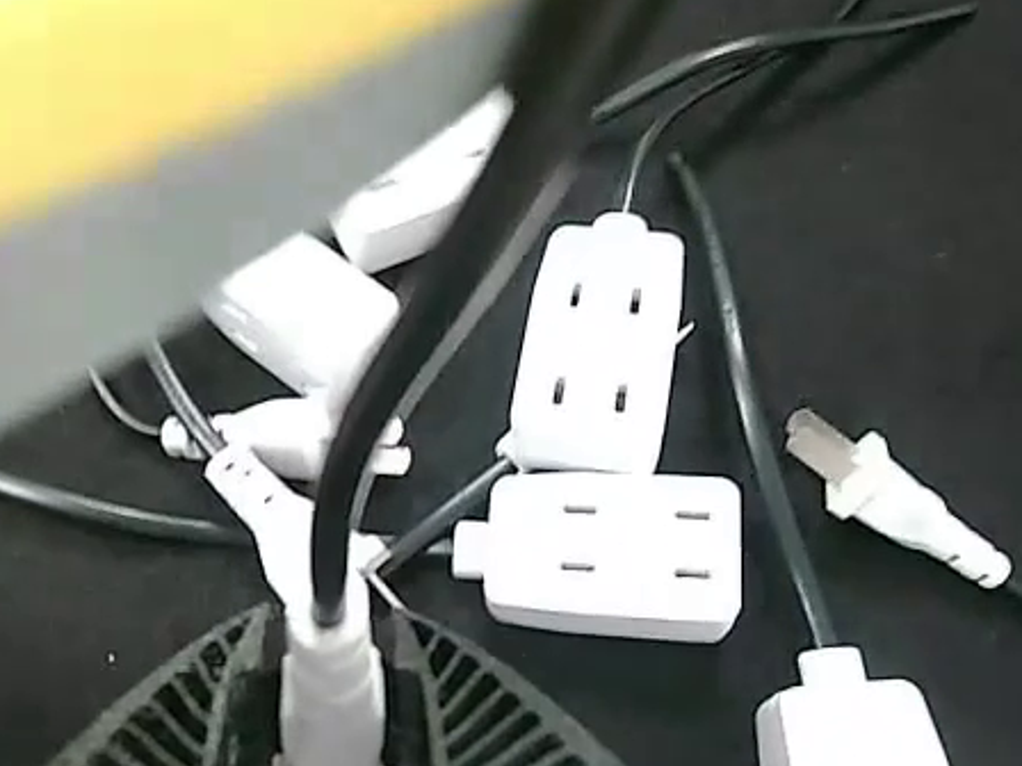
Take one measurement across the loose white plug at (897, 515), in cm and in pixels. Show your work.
Real size ≈ 4.9 cm
Opposite edges: (792, 414), (958, 573)
Apparent size = √((958 − 792)² + (573 − 414)²) = 230 px
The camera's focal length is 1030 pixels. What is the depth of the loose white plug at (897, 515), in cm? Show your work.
Depth = focal length × real size ÷ apparent size = 1030 × 4.9 ÷ 230 = 21.9 cm
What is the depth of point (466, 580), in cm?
22.2
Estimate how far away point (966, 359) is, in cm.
24.1
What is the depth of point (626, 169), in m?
0.258
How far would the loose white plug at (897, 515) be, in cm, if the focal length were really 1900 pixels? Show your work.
Depth = focal length × real size ÷ apparent size = 1900 × 4.9 ÷ 230 = 40.5 cm
